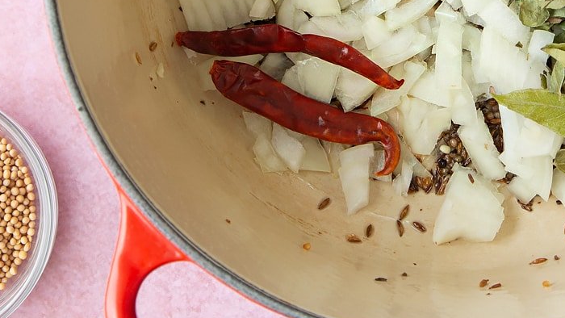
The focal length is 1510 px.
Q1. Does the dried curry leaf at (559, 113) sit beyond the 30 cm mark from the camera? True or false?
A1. True.

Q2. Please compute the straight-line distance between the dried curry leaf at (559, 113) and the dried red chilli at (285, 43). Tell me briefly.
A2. Looks like 9.5 cm.

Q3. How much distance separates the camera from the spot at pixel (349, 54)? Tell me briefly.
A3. The camera is 50.9 cm from the spot at pixel (349, 54).

